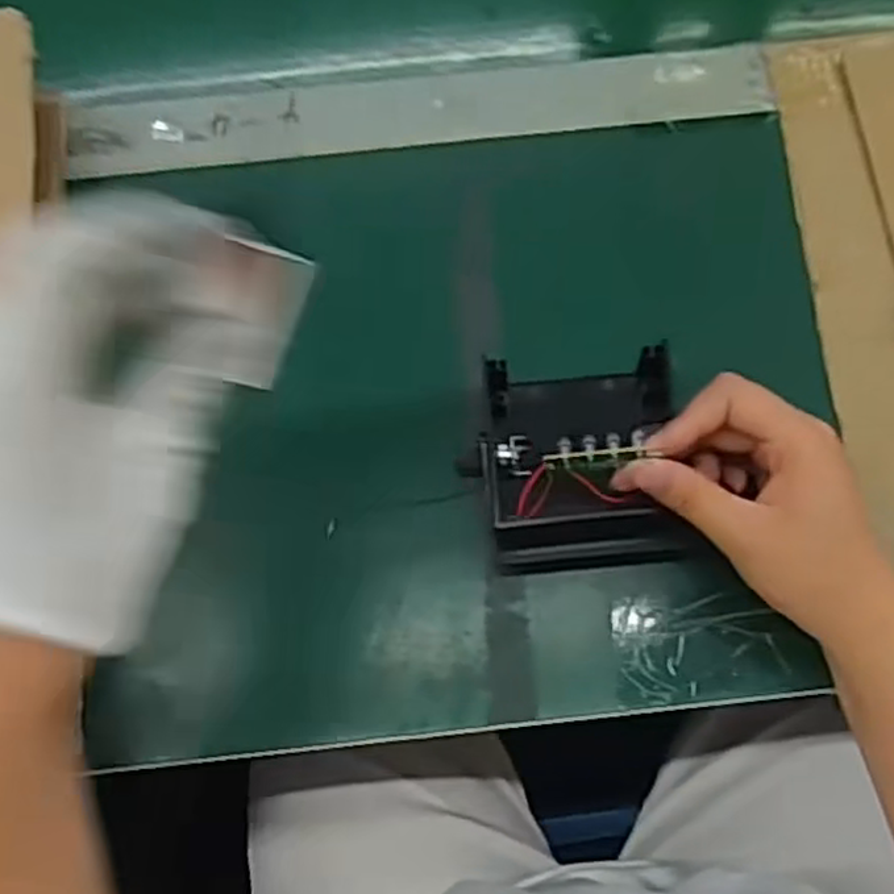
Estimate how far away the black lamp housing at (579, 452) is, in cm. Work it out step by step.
Edge pixels: (646, 345), (646, 562)
True size ≈ 10.1 cm
Size in pixels = 562 - 345 = 217 px
Focal length ≈ 900 px
Depth = focal length * true size / size in pixels = 900 * 10.1 / 217 = 41.9 cm
